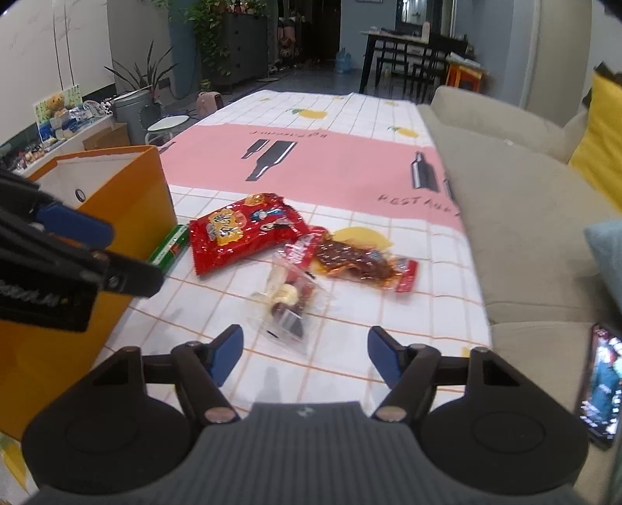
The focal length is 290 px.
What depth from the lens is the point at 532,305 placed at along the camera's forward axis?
0.903ft

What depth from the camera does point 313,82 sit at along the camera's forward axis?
10.550 feet

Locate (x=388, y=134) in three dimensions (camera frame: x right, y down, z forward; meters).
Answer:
(0.185, -0.291, 0.600)

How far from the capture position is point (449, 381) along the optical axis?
0.081 metres

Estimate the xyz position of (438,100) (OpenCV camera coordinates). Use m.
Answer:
(0.489, -0.601, 0.887)

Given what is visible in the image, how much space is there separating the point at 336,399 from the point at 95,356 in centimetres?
21.5

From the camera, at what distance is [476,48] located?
205.6 centimetres

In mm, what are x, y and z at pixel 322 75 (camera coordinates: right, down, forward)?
(222, -2749, 3656)

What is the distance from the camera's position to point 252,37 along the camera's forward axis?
8.897 feet

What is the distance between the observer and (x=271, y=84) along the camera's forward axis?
313.7 centimetres

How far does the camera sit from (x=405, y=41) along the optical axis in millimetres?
2353

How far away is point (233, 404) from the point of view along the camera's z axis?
0.193m

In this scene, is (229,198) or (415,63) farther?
(415,63)

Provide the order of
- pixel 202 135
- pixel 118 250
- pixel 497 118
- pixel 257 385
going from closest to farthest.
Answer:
pixel 257 385, pixel 118 250, pixel 202 135, pixel 497 118

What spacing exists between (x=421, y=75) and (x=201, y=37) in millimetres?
2621

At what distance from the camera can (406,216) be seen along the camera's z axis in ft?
1.184

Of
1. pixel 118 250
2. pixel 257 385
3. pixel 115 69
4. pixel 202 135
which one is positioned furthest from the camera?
pixel 115 69

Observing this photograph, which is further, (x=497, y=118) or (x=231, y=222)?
(x=497, y=118)

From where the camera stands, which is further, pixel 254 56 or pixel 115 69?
pixel 254 56

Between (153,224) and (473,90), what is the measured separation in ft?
9.146

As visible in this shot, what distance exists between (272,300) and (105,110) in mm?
2030

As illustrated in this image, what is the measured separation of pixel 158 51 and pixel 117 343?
2.705 metres

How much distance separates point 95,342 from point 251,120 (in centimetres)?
62.8
